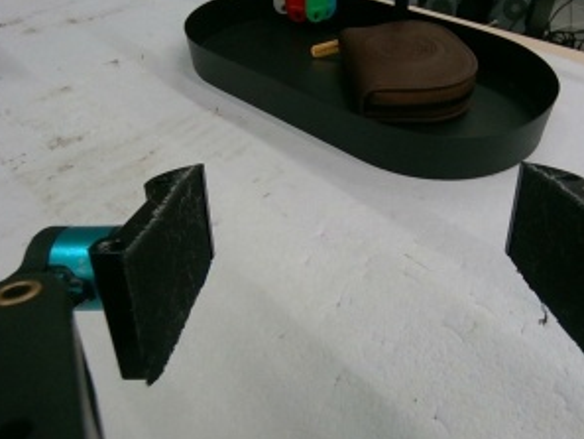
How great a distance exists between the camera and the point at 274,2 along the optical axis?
0.399m

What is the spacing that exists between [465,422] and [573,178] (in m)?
0.095

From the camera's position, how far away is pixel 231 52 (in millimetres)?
372

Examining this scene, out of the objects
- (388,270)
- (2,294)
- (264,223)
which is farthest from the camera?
(264,223)

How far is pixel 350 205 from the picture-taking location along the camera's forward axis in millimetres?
227

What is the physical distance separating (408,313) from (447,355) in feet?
0.075

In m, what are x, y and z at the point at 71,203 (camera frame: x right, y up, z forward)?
(-0.121, 0.009, 0.244)

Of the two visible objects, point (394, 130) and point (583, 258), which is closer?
point (583, 258)

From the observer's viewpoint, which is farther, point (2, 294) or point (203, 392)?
point (203, 392)

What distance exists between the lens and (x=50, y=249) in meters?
0.086

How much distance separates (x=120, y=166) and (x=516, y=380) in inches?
9.32

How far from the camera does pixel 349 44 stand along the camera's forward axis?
0.311m

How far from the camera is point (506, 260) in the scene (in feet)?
0.631

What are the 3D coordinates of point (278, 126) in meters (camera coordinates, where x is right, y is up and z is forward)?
(-0.009, 0.062, 0.286)

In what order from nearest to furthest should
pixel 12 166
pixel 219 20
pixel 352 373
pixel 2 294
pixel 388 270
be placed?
pixel 2 294
pixel 352 373
pixel 388 270
pixel 12 166
pixel 219 20

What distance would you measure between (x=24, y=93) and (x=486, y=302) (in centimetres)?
35.6

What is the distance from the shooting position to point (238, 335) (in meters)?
0.178

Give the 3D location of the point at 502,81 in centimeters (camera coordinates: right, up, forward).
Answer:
(15.6, 10.2, 30.3)

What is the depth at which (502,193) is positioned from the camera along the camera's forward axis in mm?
226

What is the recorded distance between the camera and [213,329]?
18.1 centimetres

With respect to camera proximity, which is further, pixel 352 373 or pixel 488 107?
pixel 488 107

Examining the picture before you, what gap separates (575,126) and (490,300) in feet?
0.546

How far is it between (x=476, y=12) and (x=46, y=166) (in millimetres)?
1652
